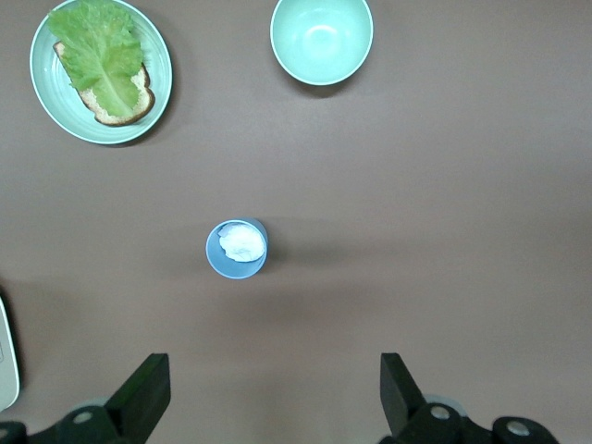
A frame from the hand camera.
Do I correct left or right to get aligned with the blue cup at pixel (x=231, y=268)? Confirmed: left.
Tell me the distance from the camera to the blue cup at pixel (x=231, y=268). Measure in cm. Roughly 50.0 cm from the viewpoint.
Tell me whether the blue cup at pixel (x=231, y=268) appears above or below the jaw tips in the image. The blue cup at pixel (x=231, y=268) appears above the jaw tips in the image.
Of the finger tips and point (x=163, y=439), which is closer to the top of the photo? The finger tips are closer to the top edge than point (x=163, y=439).
